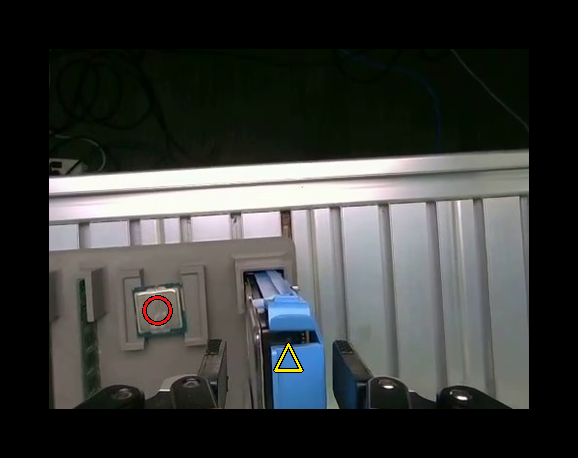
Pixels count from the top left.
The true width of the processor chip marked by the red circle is three centimetres.
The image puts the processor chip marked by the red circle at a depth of twenty-eight centimetres.
